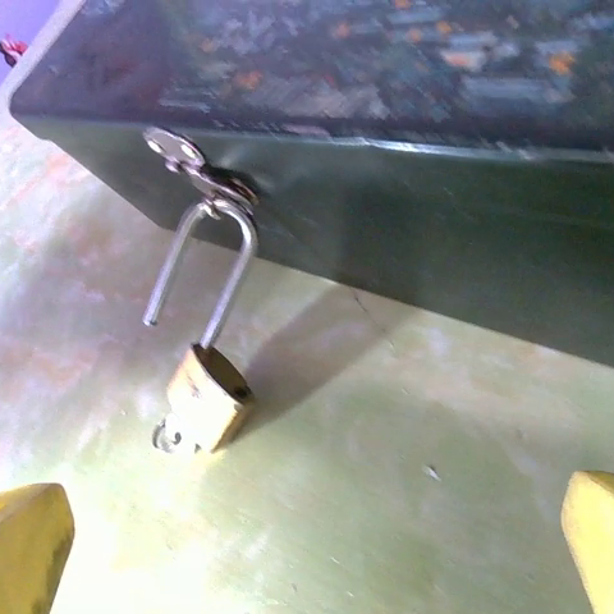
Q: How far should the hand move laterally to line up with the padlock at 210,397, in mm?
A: Estimate: 34 mm to the left.
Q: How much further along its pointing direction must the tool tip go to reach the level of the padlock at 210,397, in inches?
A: About 3 in along the axis.
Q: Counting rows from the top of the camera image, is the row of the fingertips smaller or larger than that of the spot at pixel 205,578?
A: The row number is smaller for the fingertips.
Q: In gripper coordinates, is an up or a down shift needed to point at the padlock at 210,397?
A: The gripper should go down.
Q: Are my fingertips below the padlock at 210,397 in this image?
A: Yes.
